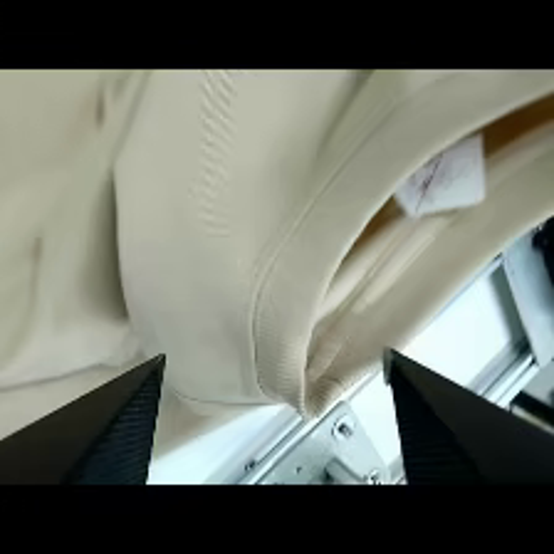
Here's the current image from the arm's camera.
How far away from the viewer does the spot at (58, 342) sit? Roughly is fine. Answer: The depth at the spot at (58, 342) is 31 cm.
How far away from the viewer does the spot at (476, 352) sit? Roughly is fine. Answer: The depth at the spot at (476, 352) is 52 cm.
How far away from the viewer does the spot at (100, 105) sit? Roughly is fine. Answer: The depth at the spot at (100, 105) is 30 cm.
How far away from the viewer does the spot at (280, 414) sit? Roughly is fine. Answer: The depth at the spot at (280, 414) is 44 cm.
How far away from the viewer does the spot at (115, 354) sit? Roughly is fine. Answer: The depth at the spot at (115, 354) is 34 cm.
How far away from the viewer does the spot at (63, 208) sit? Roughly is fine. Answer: The depth at the spot at (63, 208) is 30 cm.
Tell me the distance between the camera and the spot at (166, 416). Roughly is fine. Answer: In camera coordinates, the spot at (166, 416) has a depth of 39 cm.
